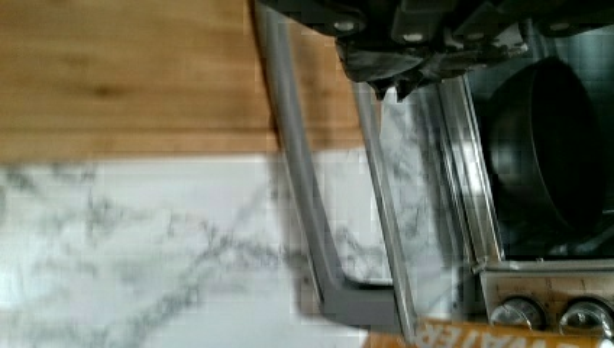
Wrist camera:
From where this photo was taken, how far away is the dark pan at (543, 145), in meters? about 0.463 m
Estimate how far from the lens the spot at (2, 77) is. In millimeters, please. about 210 mm
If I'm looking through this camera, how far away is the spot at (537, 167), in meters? about 0.374 m
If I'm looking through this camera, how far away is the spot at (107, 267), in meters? about 0.244 m
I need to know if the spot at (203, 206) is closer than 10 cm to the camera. no
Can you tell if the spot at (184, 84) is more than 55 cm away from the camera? no
